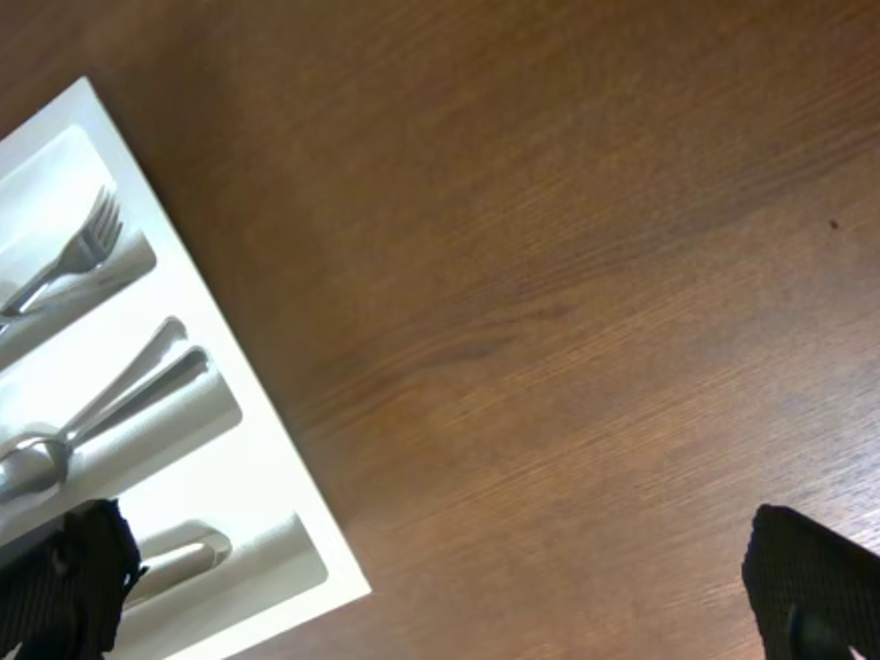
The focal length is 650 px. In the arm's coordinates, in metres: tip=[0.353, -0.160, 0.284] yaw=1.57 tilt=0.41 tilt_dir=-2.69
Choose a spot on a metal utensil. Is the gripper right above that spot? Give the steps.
Metal utensil: at (27, 476)
Where the gripper would land: (529, 327)
Offset right in the picture: about -0.332 m
Offset up in the picture: about -0.107 m
Picture right, in the arm's axes = (cos(yaw), sin(yaw)) = (cos(1.57), sin(1.57)) = (0.001, 1.000)
Picture up, in the arm's axes = (-sin(yaw), cos(yaw)) = (-1.000, 0.001)
Move = offset right * picture right + offset up * picture up = -0.332 * (0.001, 1.000) + (-0.107) * (-1.000, 0.001) = (0.107, -0.332) m
New position = tip + move = (0.353, -0.160) + (0.107, -0.332) = (0.460, -0.492) m
Distance to move = sqrt(0.107^2 + (-0.332)^2) = 0.349 m
Lined up (within 0.02 m)? 0.349 >= 0.02, so no
